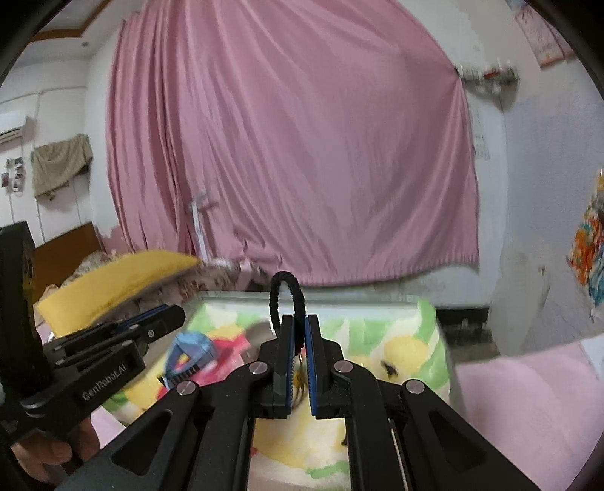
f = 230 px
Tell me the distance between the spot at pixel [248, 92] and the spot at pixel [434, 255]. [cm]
125.9 cm
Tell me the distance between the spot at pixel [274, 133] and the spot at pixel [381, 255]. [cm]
81.2 cm
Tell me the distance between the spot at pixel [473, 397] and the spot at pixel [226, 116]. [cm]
137.6 cm
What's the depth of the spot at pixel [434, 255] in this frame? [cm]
102.7 cm
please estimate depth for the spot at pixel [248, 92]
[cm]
92.9 cm
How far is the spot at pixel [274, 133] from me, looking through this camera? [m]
1.009 m
